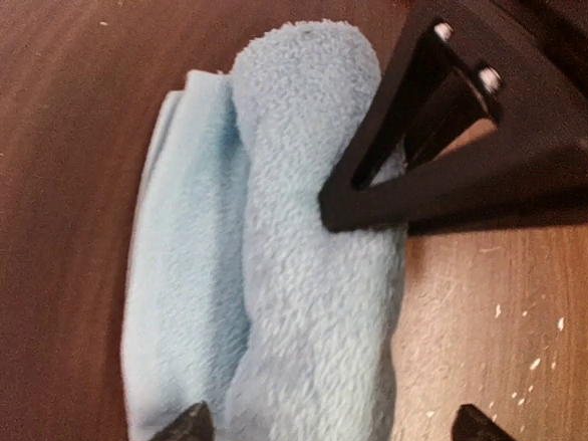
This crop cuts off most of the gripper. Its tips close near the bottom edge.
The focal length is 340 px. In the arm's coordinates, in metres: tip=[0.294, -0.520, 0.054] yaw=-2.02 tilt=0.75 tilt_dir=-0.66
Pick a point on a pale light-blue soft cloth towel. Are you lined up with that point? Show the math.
Pale light-blue soft cloth towel: pixel (262, 315)
Where the gripper would land if lowered vertically: (333, 426)
Offset right in the image: about -0.021 m
Offset up in the image: about 0.032 m
Image right, in the arm's axes = (cos(yaw), sin(yaw)) = (cos(-2.02), sin(-2.02)) = (-0.434, -0.901)
Image up, in the arm's axes = (-sin(yaw), cos(yaw)) = (0.901, -0.434)
Move = offset right * image right + offset up * image up = -0.021 * (-0.434, -0.901) + 0.032 * (0.901, -0.434) = (0.038, 0.005) m
Goal = tip + move = (0.294, -0.520) + (0.038, 0.005) = (0.332, -0.515) m
Length of the move = sqrt(0.038^2 + 0.005^2) = 0.038 m
Lined up (within 0.02 m)? 0.038 >= 0.02, so no
